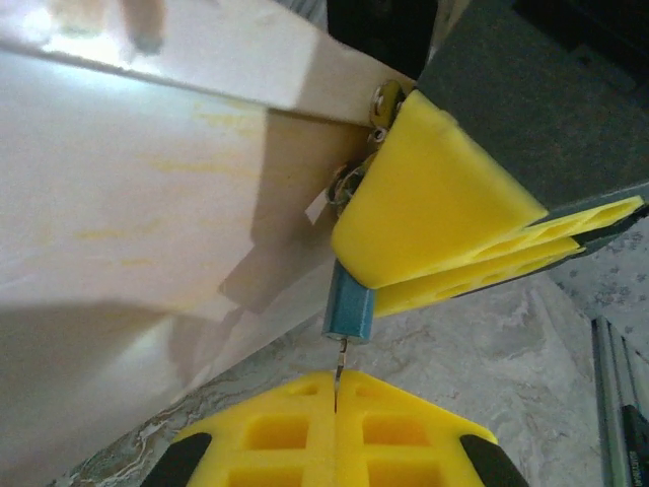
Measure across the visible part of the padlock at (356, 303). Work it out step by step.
Physical size ≈ 1.1 cm
Edges: (329, 298), (373, 306)
Size in the image = √((373 − 329)² + (306 − 298)²) = 45 px
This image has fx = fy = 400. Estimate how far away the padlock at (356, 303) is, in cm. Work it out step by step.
Distance = focal length × physical size ÷ size in the image = 400 × 1.1 ÷ 45 = 9.8 cm
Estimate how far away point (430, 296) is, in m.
0.101
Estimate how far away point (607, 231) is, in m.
0.100
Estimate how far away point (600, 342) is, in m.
0.546
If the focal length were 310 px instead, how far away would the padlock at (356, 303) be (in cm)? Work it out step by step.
Distance = focal length × physical size ÷ size in the image = 310 × 1.1 ÷ 45 = 7.6 cm
